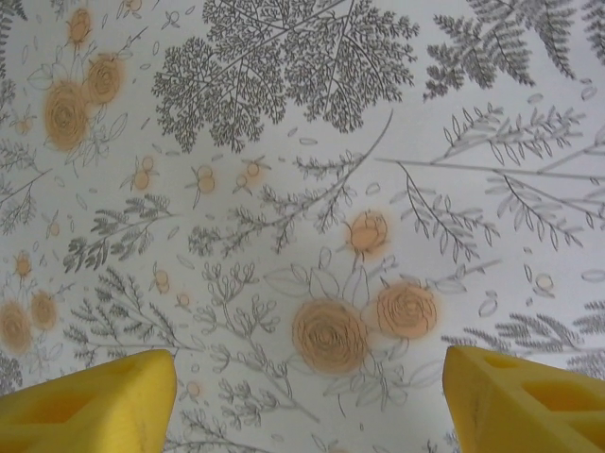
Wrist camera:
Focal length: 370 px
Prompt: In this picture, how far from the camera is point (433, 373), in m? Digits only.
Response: 0.166

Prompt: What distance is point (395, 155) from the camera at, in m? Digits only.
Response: 0.163

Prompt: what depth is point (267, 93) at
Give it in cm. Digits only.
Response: 18.4

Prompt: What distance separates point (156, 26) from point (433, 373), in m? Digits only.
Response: 0.233

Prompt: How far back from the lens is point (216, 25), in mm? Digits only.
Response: 192

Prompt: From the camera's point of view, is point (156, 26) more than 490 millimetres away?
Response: no

